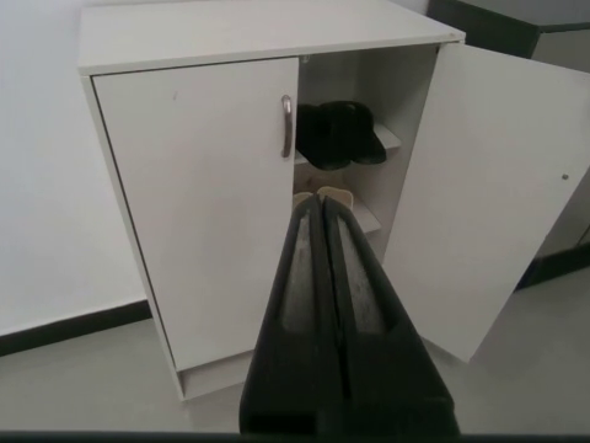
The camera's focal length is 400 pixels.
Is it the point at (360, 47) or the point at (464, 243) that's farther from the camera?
The point at (464, 243).
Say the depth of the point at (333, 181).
976 millimeters.
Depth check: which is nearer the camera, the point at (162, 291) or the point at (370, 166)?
The point at (162, 291).
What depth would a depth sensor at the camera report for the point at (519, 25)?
641 millimeters.
